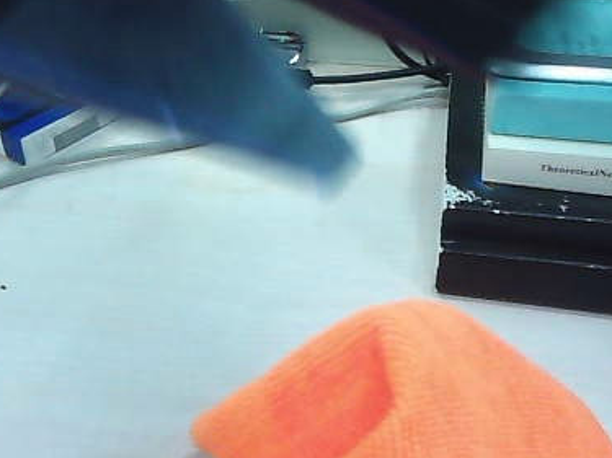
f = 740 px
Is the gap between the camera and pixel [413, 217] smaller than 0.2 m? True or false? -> false
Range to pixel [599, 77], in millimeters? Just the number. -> 365
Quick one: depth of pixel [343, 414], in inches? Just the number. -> 9.0
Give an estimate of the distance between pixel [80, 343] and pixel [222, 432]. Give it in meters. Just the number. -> 0.122
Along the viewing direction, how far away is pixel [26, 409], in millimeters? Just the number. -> 331
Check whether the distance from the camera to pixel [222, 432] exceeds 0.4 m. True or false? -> false
